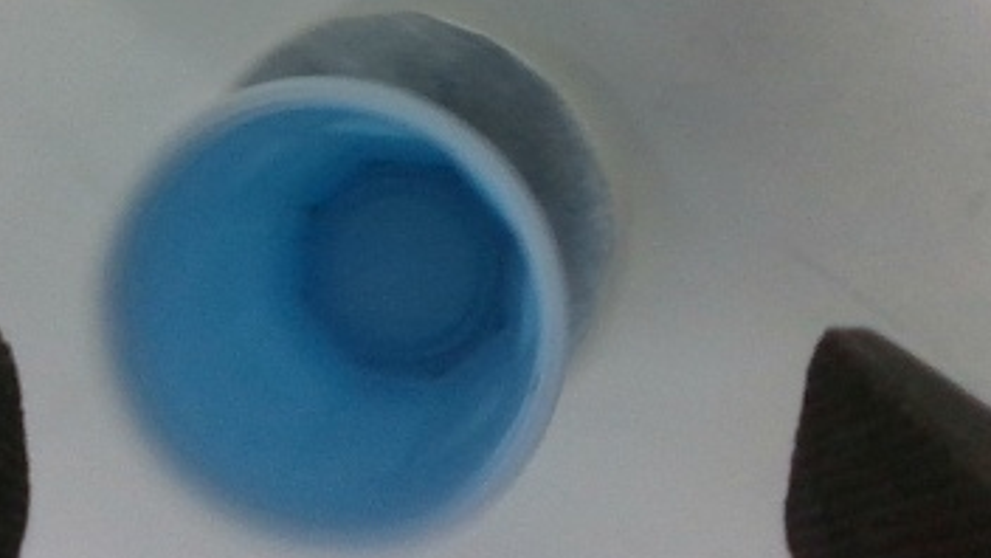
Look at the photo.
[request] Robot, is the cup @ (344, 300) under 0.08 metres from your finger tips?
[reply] no
